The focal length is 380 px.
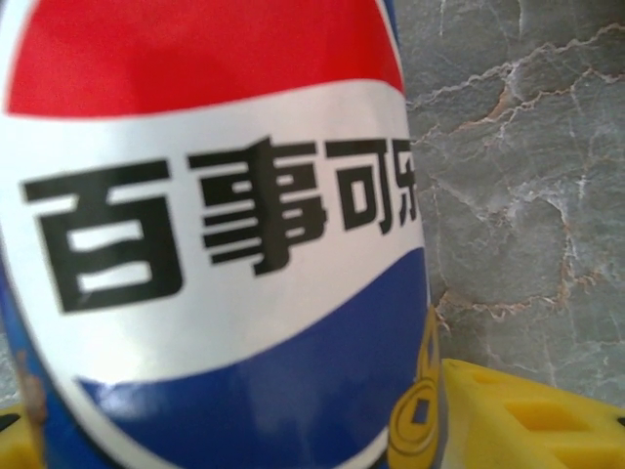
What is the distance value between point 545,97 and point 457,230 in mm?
38

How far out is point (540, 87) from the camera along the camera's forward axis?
0.295 feet

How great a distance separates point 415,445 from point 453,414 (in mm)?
13

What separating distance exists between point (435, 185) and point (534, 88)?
0.107ft

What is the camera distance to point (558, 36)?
0.09 meters

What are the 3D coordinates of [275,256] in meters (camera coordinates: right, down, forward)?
(-0.006, 0.003, 0.053)

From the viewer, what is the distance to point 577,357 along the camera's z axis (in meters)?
0.10

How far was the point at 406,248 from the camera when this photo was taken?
6.7cm

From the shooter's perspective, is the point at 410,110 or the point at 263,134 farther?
the point at 410,110

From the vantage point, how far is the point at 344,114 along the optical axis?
5.8 centimetres

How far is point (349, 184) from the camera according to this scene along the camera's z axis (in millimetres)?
59

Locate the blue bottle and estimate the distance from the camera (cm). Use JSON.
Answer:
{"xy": [225, 244], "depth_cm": 5.0}

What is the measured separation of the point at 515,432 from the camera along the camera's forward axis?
0.06 meters

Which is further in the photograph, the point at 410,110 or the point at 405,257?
the point at 410,110

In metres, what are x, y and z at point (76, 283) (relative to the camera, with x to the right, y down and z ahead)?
(-0.029, 0.006, 0.046)

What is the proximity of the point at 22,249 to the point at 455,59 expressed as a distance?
9.2 centimetres

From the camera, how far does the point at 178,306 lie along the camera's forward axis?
1.84 inches

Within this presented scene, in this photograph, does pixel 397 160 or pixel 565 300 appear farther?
pixel 565 300
